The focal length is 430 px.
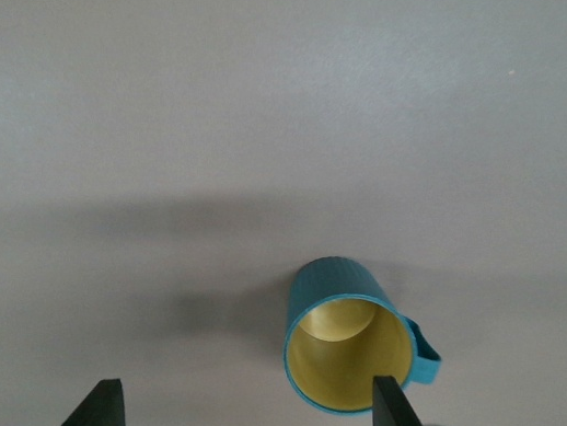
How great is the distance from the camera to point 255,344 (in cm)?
35.5

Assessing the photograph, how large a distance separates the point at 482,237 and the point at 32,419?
42.3cm

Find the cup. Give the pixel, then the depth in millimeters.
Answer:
(346, 334), 348 millimeters

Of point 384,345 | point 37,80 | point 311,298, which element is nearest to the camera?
point 311,298

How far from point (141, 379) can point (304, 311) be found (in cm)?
19.7

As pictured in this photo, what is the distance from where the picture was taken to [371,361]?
0.303m

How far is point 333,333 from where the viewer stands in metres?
0.348

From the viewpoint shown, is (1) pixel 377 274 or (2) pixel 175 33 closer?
(2) pixel 175 33

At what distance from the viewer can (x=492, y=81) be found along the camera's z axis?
315 millimetres

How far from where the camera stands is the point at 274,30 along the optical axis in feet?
1.027

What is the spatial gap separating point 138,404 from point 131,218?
16.9 cm

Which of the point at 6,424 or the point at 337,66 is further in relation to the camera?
the point at 6,424

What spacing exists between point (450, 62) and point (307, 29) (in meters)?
0.107

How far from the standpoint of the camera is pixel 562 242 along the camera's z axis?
33.4cm

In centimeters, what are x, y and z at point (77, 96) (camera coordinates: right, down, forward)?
(-15.8, -8.9, 32.4)

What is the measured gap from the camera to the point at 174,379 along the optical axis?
36.2cm

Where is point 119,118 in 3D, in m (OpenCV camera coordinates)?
(-0.126, -0.072, 0.326)

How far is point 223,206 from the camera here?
0.335 m
